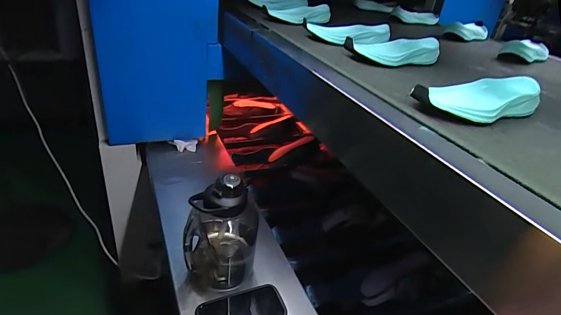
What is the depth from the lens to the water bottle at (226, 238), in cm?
66.6
